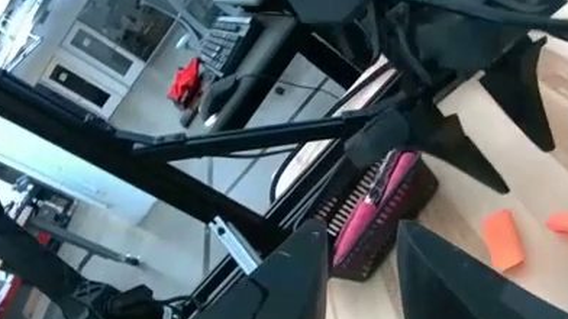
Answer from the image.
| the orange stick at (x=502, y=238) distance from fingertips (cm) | 30.2 |
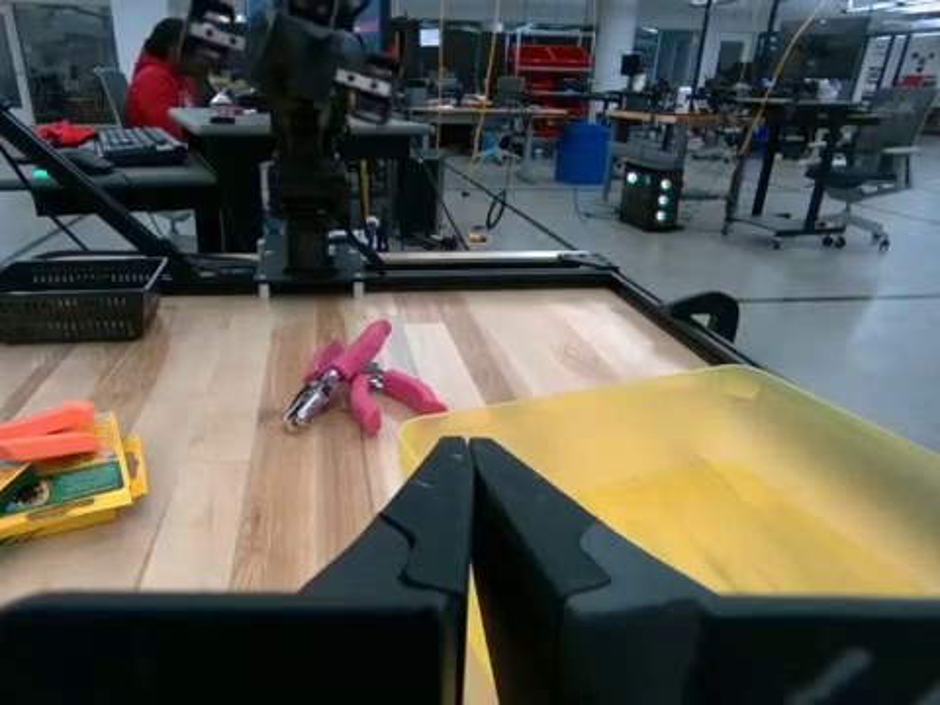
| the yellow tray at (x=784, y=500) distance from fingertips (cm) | 37.1 |
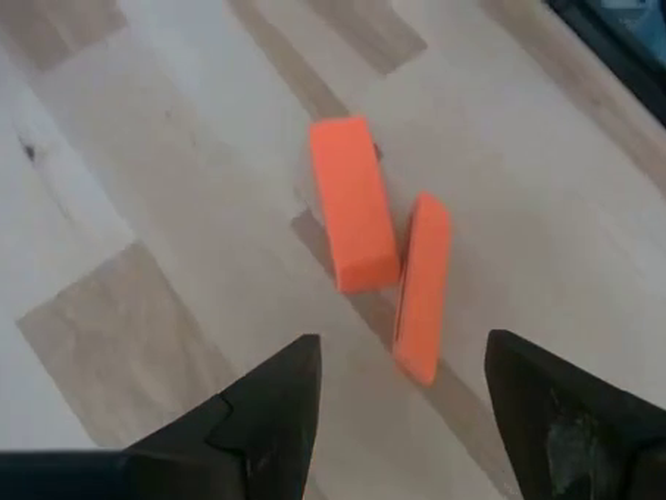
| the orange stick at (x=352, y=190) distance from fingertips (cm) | 7.0 |
